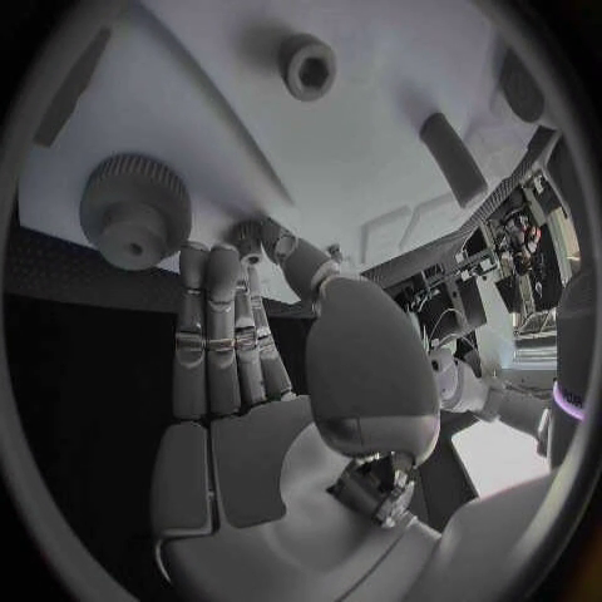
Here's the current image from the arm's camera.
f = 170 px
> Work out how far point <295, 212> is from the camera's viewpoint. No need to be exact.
Estimated at 11 cm.
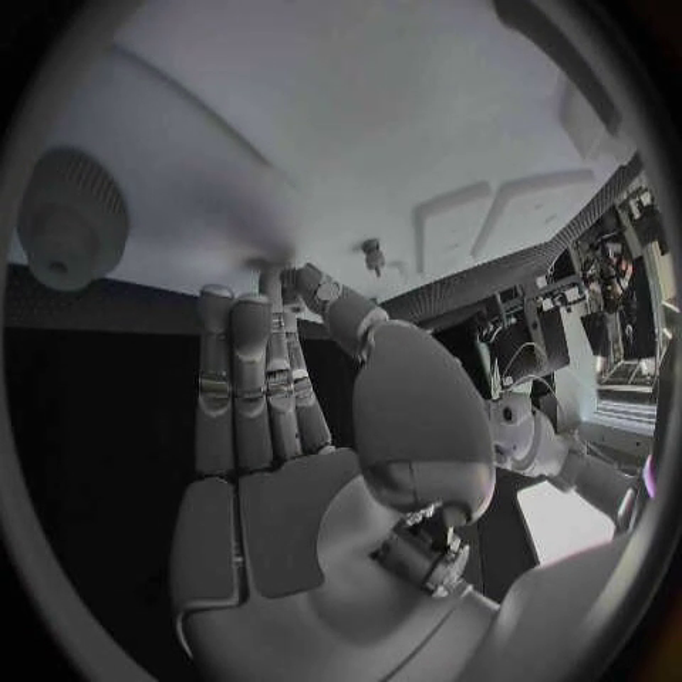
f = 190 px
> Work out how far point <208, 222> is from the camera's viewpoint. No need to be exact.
Estimated at 7 cm.
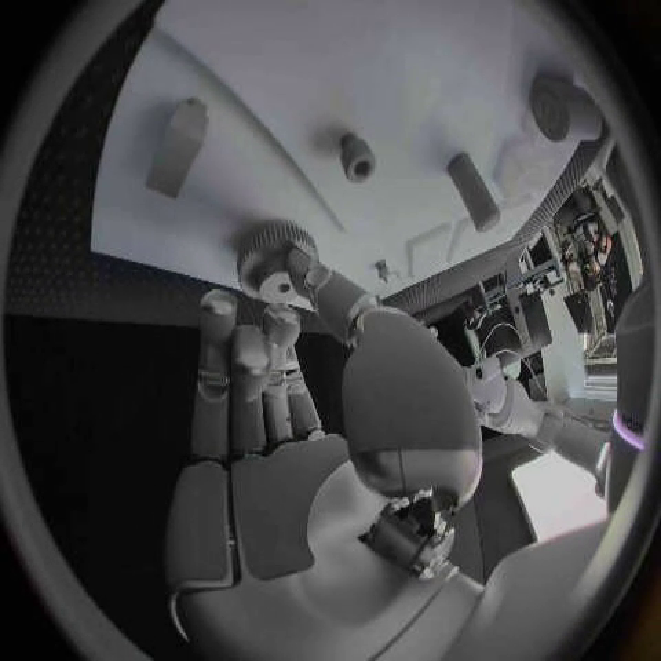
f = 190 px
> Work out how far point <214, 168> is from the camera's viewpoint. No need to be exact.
Estimated at 6 cm.
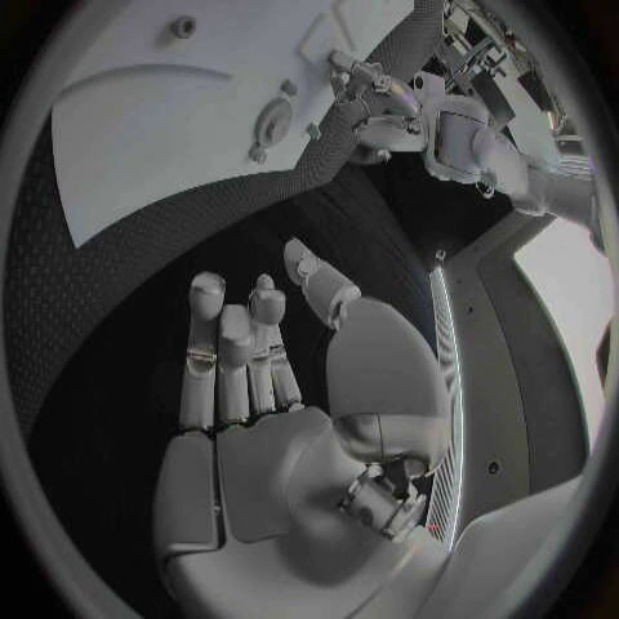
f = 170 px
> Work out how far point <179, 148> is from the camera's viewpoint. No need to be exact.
Estimated at 11 cm.
